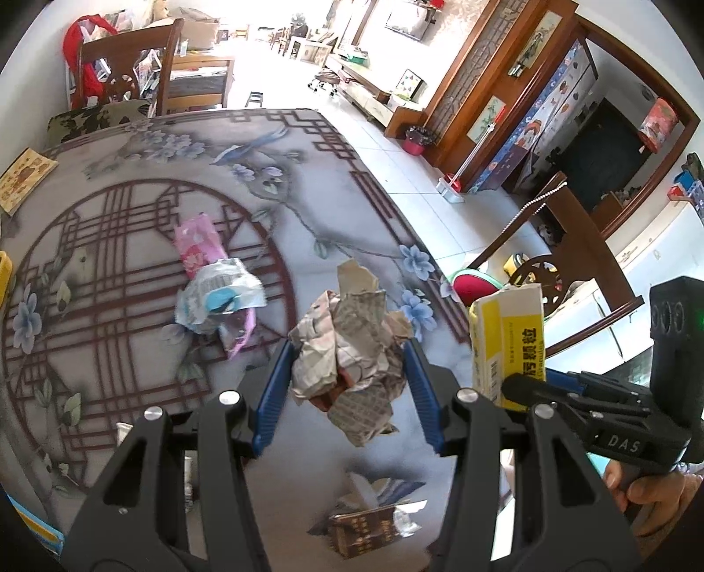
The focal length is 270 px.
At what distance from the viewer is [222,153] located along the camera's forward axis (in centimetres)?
39.8

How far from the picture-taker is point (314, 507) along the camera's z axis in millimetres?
182

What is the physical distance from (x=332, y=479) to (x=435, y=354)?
0.197 meters

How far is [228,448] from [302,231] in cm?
32.5

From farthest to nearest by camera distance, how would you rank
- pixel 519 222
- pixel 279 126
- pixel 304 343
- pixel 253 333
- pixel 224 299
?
pixel 519 222 → pixel 279 126 → pixel 253 333 → pixel 224 299 → pixel 304 343

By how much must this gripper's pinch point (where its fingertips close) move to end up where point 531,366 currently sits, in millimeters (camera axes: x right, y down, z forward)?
(113, 21, 3)

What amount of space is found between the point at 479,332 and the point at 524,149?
9.901 feet

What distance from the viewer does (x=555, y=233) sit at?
2585mm

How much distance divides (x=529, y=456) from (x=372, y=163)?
2.213 meters

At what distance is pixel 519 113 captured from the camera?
1631 mm

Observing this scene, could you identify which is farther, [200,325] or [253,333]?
[253,333]

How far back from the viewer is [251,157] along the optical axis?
0.415m

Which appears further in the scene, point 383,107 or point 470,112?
point 383,107

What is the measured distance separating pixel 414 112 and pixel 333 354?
2827 mm

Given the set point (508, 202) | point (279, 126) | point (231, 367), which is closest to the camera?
point (231, 367)

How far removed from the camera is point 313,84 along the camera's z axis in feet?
8.830

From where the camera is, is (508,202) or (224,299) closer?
(224,299)

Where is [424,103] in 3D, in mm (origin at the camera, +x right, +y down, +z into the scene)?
(778, -1810, 2346)

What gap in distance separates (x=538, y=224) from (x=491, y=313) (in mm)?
3435

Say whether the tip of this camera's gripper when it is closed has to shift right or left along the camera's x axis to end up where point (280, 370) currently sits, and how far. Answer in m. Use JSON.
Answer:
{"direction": "left", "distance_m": 0.026}

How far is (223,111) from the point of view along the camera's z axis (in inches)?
18.97

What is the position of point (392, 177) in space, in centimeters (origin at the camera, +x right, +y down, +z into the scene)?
(33.0, -77.8, 201.1)

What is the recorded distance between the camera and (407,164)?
7.354 feet

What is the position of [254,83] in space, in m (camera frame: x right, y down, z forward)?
(-1.085, -2.193, 2.371)

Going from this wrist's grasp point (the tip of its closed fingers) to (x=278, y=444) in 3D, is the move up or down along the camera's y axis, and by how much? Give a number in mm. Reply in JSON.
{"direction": "down", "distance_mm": 120}

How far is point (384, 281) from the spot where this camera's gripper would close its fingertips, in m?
0.236

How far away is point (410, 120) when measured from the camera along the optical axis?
236.6 centimetres
